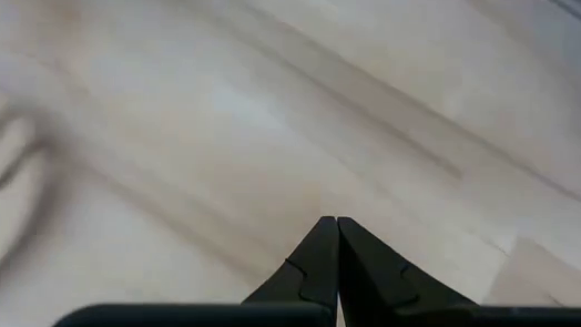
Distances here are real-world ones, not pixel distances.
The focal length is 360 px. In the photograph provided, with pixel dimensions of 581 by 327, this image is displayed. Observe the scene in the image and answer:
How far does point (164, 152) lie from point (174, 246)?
35 mm

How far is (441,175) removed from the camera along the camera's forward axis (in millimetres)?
137

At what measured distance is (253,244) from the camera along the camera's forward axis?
13.4 cm

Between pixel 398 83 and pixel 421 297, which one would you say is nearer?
pixel 421 297

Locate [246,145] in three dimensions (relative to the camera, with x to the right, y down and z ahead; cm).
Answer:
(-1.6, -0.7, 13.6)

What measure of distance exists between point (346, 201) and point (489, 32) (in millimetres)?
89

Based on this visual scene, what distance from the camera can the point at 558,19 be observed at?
0.467ft

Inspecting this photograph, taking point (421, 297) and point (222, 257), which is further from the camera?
point (222, 257)

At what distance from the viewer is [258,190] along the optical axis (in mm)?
135

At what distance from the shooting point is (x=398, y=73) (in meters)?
0.139

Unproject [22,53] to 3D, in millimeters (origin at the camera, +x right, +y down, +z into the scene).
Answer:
(-98, -40, 135)

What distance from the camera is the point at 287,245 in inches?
5.28

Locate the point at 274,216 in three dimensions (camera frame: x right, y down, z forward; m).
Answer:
(-0.006, 0.020, 0.135)

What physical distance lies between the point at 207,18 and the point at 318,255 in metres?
0.104

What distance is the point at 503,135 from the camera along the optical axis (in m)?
0.139

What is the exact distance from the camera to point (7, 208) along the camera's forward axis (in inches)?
5.13

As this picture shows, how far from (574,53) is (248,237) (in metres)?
0.150

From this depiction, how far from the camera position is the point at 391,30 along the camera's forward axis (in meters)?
0.140

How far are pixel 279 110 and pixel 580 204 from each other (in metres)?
0.126

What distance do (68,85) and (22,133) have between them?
23mm
